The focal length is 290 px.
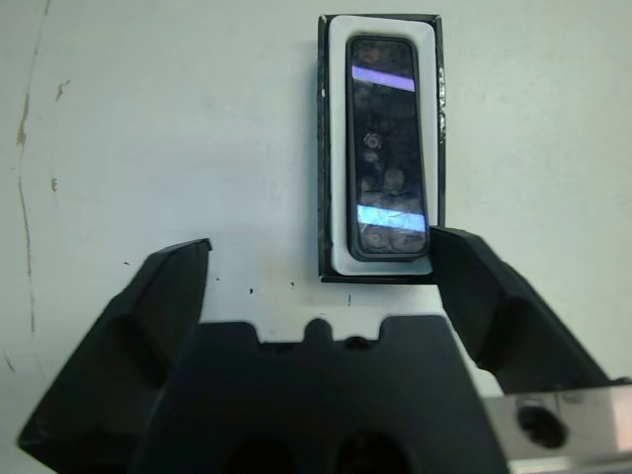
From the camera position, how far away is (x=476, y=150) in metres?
0.13

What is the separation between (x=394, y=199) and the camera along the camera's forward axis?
0.375 ft

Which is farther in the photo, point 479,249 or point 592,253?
point 592,253

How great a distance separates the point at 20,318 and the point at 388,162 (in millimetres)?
205

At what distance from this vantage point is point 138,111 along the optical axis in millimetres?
144

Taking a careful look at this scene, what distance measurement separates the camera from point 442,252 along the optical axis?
0.11 metres

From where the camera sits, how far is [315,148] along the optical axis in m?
0.14

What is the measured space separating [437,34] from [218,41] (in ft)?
0.33

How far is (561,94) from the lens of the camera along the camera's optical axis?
0.13 m

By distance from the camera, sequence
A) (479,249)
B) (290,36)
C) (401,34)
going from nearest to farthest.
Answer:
1. (479,249)
2. (401,34)
3. (290,36)

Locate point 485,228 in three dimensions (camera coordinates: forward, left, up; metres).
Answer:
(0.132, -0.072, 0.011)

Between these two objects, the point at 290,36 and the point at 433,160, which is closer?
the point at 433,160

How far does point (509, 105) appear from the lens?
130 millimetres

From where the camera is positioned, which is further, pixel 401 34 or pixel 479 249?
pixel 401 34

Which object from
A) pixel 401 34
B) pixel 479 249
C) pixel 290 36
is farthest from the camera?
pixel 290 36

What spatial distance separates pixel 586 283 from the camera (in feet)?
0.42

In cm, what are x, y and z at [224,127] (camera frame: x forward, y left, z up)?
(14.1, 4.9, 6.0)

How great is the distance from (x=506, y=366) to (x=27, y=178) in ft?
0.76

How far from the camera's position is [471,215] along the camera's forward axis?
0.13m

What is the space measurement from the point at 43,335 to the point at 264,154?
150mm

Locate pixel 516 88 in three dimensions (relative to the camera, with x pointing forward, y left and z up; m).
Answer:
(0.130, -0.085, 0.074)

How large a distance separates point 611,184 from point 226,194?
17.6 cm

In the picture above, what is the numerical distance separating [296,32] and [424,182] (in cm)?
9.5
